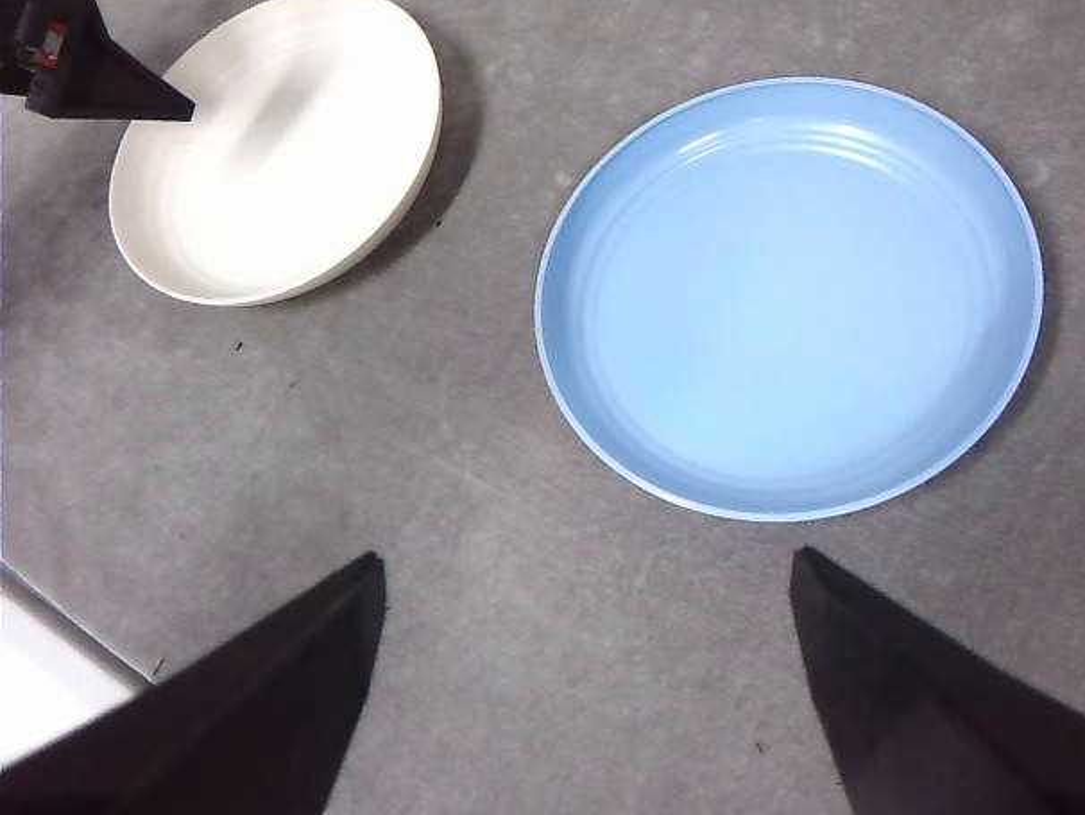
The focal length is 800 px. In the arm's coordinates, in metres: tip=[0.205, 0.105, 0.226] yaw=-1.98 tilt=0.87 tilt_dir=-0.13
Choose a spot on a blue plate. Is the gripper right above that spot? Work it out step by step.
Blue plate: at (788, 294)
Going straight down, the gripper lands at: (755, 695)
Offset right in the image ~ 0.029 m
Offset up in the image ~ 0.157 m
Image right, in the arm's axes = (cos(yaw), sin(yaw)) = (cos(-1.98), sin(-1.98)) = (-0.398, -0.917)
Image up, in the arm's axes = (-sin(yaw), cos(yaw)) = (0.917, -0.398)
Move = offset right * image right + offset up * image up = 0.029 * (-0.398, -0.917) + 0.157 * (0.917, -0.398) = (0.132, -0.089) m
New position = tip + move = (0.205, 0.105) + (0.132, -0.089) = (0.337, 0.016) m
Distance to move = sqrt(0.132**2 + (-0.089)**2) = 0.159 m
Lined up (within 0.02 m)? 0.159 >= 0.02, so no
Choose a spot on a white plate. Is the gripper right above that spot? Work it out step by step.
White plate: at (271, 154)
Going straight down, the gripper lands at: (755, 695)
Offset right in the image ~ -0.244 m
Offset up in the image ~ 0.288 m
Image right, in the arm's axes = (cos(yaw), sin(yaw)) = (cos(-1.98), sin(-1.98)) = (-0.398, -0.917)
Image up, in the arm's axes = (-sin(yaw), cos(yaw)) = (0.917, -0.398)
Move = offset right * image right + offset up * image up = -0.244 * (-0.398, -0.917) + 0.288 * (0.917, -0.398) = (0.361, 0.109) m
New position = tip + move = (0.205, 0.105) + (0.361, 0.109) = (0.566, 0.214) m
Distance to move = sqrt(0.361**2 + 0.109**2) = 0.377 m
Lined up (within 0.02 m)? 0.377 >= 0.02, so no
